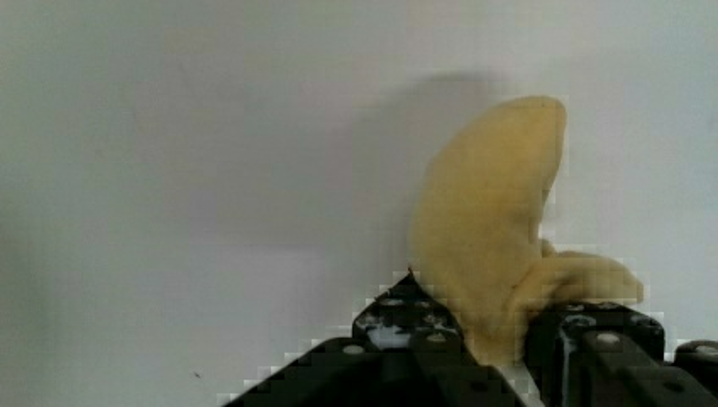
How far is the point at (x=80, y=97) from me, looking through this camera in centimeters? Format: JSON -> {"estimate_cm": 19.5}
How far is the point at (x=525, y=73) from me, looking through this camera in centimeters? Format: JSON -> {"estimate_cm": 19.8}
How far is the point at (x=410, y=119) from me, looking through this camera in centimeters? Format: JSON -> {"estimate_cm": 19.7}
